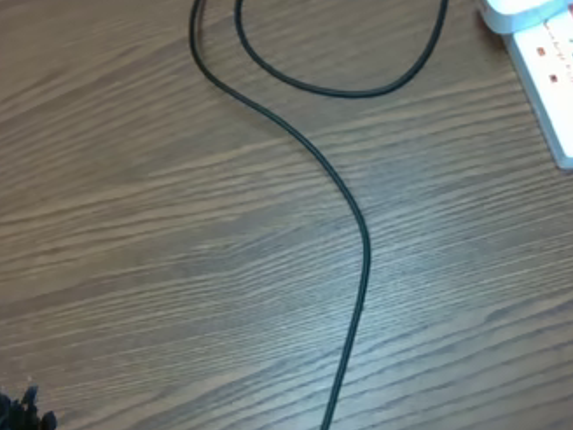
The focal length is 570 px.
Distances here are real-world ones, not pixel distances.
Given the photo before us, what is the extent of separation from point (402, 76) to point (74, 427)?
353 mm

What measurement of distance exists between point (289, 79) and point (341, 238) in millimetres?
134

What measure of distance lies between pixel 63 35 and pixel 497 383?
0.453 metres

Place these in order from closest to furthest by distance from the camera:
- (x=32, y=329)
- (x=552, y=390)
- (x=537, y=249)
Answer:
1. (x=552, y=390)
2. (x=537, y=249)
3. (x=32, y=329)

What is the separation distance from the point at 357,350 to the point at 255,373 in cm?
7.2

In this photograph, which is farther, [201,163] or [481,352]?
[201,163]

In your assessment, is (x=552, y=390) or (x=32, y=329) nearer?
(x=552, y=390)

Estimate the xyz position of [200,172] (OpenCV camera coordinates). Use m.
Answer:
(-0.067, -0.033, 0.446)

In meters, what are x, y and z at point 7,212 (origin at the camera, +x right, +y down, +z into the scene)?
(-0.227, -0.002, 0.472)

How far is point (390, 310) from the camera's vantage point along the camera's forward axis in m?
0.387

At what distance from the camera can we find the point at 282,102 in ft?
1.466

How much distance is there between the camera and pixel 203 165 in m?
0.447

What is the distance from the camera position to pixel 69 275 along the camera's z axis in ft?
1.460

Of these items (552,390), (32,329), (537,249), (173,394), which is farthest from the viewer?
(32,329)

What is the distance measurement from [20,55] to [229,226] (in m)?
0.261

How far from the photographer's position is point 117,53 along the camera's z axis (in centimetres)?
49.3

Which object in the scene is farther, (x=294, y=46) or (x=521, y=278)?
(x=294, y=46)

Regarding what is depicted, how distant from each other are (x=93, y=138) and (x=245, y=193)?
14.2 cm

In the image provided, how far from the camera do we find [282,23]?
1.530 ft

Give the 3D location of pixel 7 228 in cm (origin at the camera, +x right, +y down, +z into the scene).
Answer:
(-22.5, 1.1, 46.8)

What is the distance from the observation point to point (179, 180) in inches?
17.62

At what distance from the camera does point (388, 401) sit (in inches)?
14.63

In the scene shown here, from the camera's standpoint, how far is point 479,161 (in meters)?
0.402
